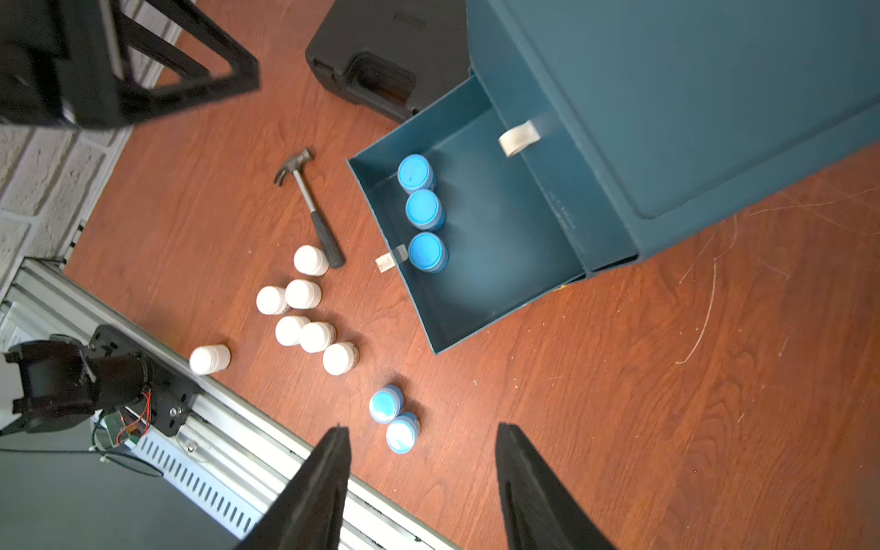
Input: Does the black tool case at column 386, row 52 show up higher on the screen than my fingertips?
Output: Yes.
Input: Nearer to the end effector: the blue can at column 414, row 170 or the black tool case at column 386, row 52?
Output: It's the blue can that's closer.
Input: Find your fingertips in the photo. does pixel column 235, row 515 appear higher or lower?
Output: Pixel column 235, row 515 is lower in the photo.
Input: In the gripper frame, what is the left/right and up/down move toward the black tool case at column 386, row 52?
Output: Move 5.3 cm to the left and 14.2 cm up.
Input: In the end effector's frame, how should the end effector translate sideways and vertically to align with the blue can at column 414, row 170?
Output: The alignment correction needed for the blue can at column 414, row 170 in the tool frame is 1.6 cm to the left and 3.7 cm up.
